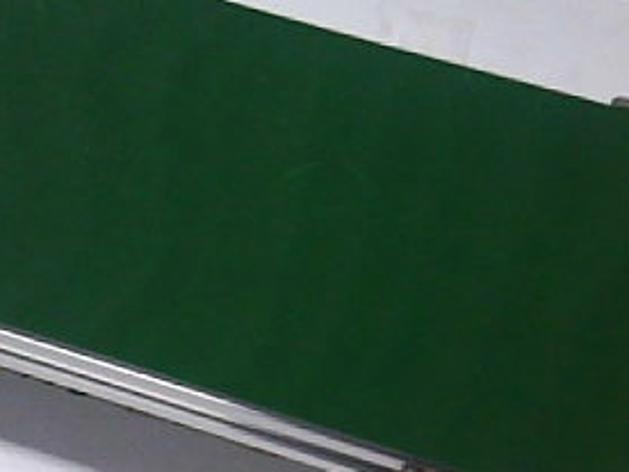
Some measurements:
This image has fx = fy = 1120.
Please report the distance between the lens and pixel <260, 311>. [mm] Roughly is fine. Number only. 318
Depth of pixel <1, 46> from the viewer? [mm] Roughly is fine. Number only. 370
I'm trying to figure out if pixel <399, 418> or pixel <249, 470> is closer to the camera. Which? pixel <399, 418>
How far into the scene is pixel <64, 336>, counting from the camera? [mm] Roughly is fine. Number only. 305
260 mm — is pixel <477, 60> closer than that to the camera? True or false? False.
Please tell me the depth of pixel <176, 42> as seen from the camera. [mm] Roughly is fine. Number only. 379
